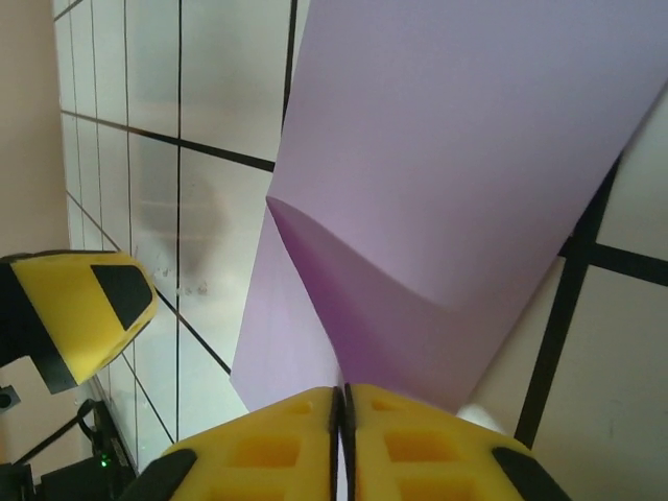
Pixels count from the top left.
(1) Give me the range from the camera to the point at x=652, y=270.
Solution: 6.7 centimeters
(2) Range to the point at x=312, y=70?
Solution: 12.7 centimeters
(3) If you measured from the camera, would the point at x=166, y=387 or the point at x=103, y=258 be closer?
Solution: The point at x=103, y=258
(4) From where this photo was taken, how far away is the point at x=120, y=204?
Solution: 32.4 centimeters
